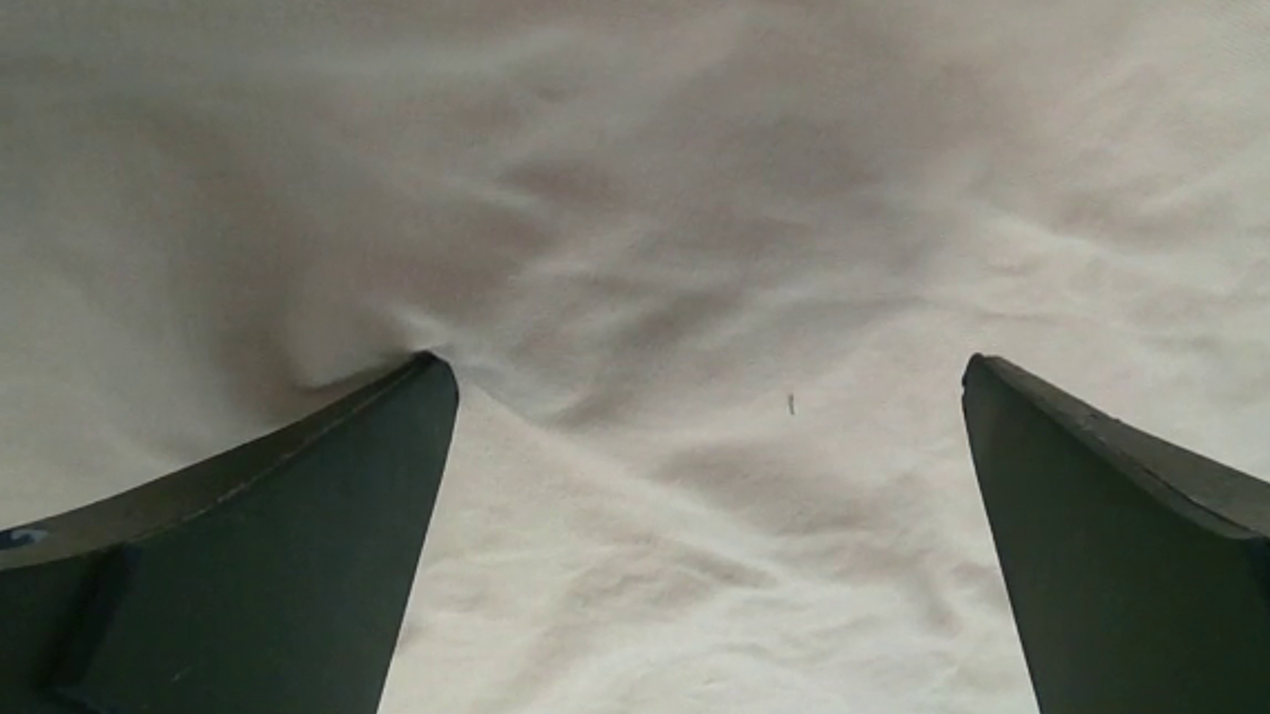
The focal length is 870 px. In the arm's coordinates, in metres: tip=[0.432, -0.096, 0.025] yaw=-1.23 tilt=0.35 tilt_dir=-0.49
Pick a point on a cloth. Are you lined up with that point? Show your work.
Cloth: pixel (732, 171)
Where the gripper would land: (688, 327)
Error right in the image ≈ 0.008 m
Error up in the image ≈ 0.032 m
Image right, in the arm's axes = (cos(yaw), sin(yaw)) = (cos(-1.23), sin(-1.23)) = (0.334, -0.942)
Image up, in the arm's axes = (-sin(yaw), cos(yaw)) = (0.942, 0.334)
Move = error right × image right + error up × image up = 0.008 × (0.334, -0.942) + 0.032 × (0.942, 0.334) = (0.033, 0.003) m
New position = tip + move = (0.432, -0.096) + (0.033, 0.003) = (0.465, -0.093) m
Distance to move = √(0.033² + 0.003²) = 0.033 m
Lined up (within 0.02 m)? 0.033 ≥ 0.02, so no
